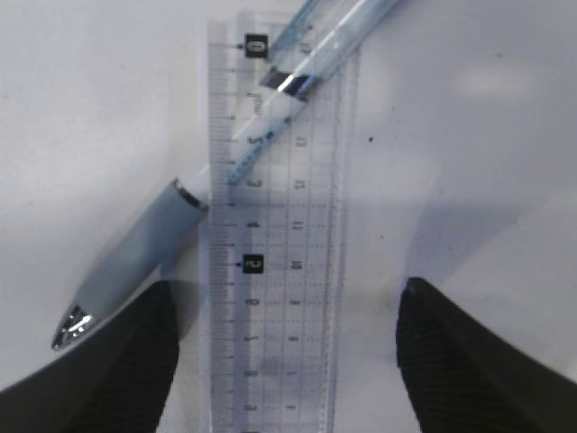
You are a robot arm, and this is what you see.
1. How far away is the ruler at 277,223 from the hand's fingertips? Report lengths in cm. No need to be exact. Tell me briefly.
The gap is 2 cm.
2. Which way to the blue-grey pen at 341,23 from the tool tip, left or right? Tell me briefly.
Looks like right.
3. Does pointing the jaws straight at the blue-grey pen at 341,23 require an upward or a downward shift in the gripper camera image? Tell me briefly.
That's a move up.
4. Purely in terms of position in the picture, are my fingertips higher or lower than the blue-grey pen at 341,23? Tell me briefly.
The fingertips are lower in the picture.
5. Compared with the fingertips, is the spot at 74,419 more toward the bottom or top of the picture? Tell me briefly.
The spot at 74,419 is closer to the bottom edge than the fingertips.
